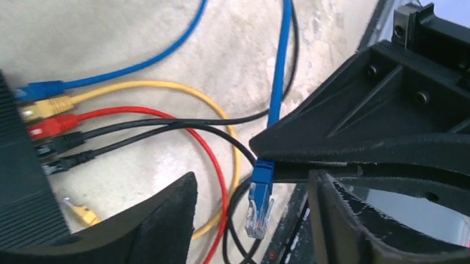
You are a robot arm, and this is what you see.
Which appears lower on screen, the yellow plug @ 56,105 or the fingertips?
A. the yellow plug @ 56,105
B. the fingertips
B
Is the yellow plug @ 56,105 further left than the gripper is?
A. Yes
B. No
A
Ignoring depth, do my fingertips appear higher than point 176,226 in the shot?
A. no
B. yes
B
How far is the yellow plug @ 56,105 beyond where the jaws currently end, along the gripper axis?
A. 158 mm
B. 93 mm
B
